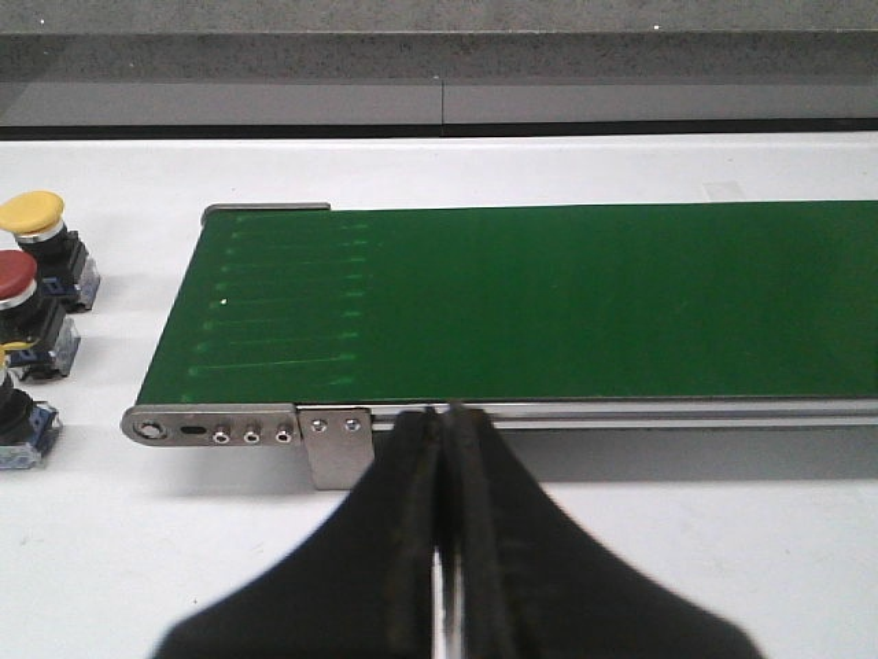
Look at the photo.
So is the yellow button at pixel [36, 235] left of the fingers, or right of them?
left
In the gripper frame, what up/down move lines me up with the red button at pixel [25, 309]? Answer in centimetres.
down: 6.6 centimetres
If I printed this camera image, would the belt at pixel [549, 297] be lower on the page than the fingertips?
no
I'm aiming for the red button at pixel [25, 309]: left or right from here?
left
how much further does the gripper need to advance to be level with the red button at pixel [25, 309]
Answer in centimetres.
26.2 centimetres
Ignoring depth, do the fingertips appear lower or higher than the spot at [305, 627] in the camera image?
higher
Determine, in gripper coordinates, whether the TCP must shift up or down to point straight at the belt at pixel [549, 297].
down
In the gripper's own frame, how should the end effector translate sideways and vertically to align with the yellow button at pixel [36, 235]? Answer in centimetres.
left: 23.6 centimetres, down: 3.4 centimetres
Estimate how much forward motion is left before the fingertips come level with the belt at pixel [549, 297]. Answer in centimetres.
24.5 centimetres
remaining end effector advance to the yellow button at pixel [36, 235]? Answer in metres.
0.301 metres
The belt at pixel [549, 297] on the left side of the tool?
no
